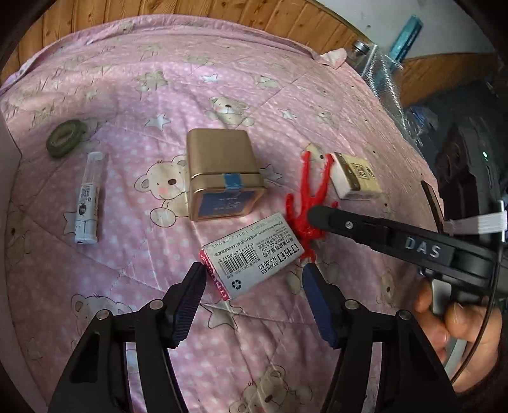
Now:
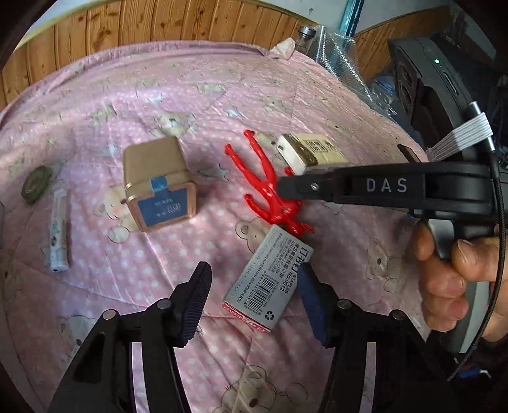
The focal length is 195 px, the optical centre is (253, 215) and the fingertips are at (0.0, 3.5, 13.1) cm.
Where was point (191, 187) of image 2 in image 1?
[260, 192]
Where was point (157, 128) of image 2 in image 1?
[213, 111]
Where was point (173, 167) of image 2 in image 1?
[245, 166]
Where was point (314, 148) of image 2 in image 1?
[359, 173]
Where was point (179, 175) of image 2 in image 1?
[252, 177]
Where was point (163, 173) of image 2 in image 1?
[237, 171]
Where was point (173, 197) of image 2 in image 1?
[239, 196]
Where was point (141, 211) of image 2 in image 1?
[202, 203]
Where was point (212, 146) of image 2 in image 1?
[268, 146]
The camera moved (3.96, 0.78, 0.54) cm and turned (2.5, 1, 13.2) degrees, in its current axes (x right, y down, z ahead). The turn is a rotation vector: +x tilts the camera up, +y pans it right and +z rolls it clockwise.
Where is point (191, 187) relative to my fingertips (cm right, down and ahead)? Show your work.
Match in image 1: (260, 192)
Lens distortion: small
With the camera's turn undone = (260, 192) rotated by (-2.5, -1, -13.2) degrees = (252, 200)
Disparity in x = 252 - 191 = 61 px
Pixels from centre = 252 - 253 = -1 px
Depth = (focal length * move right - pixels from centre * move ahead) / disparity = (195 * 3.96 - (-1) * 0.54) / 61 = (772.2 - (-0.54)) / 61 = 772.74 / 61 = 12.7 cm
Right of the camera: about -4.2 cm
Down from the camera: about -1.9 cm
From the fingertips = (right, down, depth) - fingertips = (-4.2, -1.9, 12.7) - (0.0, 3.5, 13.1) = (-4.2, -5.4, -0.4) cm
Would the fingertips close on that exact spot? no
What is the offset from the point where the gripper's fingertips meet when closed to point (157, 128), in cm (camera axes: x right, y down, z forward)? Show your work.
Match in image 1: (213, 111)
Lens distortion: too large to triangulate
Depth: about 19.7 cm
Right of the camera: about -11.5 cm
Down from the camera: about -10.4 cm
From the fingertips = (right, down, depth) - fingertips = (-11.5, -10.4, 19.7) - (0.0, 3.5, 13.1) = (-11.5, -13.9, 6.6) cm
Would the fingertips close on that exact spot? no
